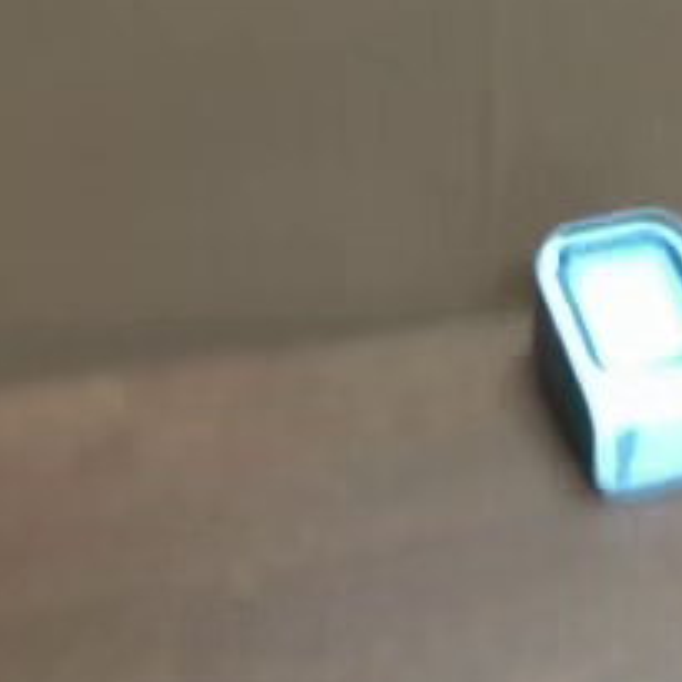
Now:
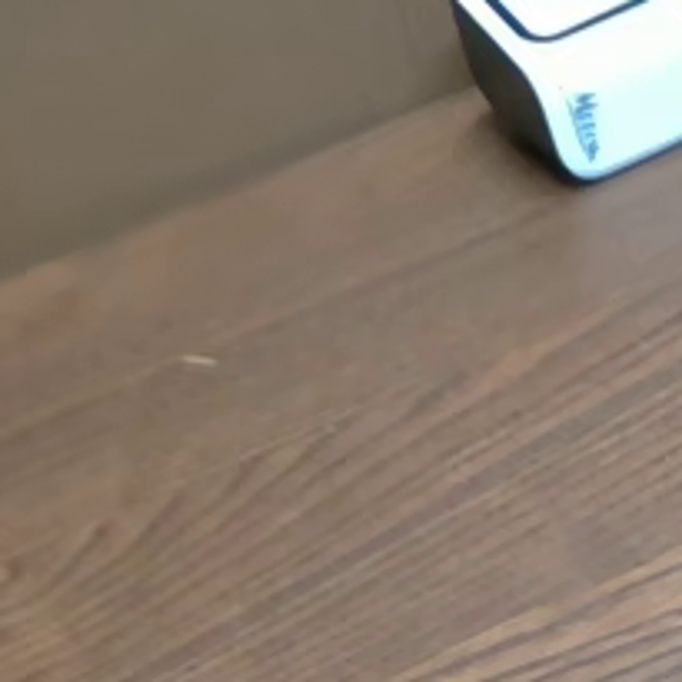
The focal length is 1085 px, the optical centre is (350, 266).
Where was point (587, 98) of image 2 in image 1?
[633, 432]
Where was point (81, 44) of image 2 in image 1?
[188, 205]
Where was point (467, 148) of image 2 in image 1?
[509, 393]
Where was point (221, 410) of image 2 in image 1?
[263, 652]
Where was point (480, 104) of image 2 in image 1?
[528, 337]
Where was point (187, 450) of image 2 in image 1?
out of view
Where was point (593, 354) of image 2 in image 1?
out of view
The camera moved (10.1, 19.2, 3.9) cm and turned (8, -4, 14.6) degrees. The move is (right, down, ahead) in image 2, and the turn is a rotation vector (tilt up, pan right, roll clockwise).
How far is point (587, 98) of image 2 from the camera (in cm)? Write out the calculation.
In image 1: (633, 432)
Lens distortion: small
With the camera's turn undone = (633, 432) rotated by (-8, 4, -14.6) degrees = (778, 504)
Shift in y = 504 − 98 = 406 px
Pixels from centre = 504 − 266 = 238 px
Depth = (focal length × move down − pixels from centre × move ahead) / shift = (1085 × 19.2 − 238 × 3.9) / 406 = (20832 − 928.2) / 406 = 19903.8 / 406 = 49.0 cm
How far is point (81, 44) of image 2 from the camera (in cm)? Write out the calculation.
In image 1: (188, 205)
Lens distortion: small
With the camera's turn undone = (188, 205) rotated by (-8, 4, -14.6) degrees = (273, 388)
Shift in y = 388 − 44 = 344 px
Pixels from centre = 388 − 266 = 122 px
Depth = (focal length × move down − pixels from centre × move ahead) / shift = (1085 × 19.2 − 122 × 3.9) / 344 = (20832 − 475.8) / 344 = 20356.2 / 344 = 59.2 cm
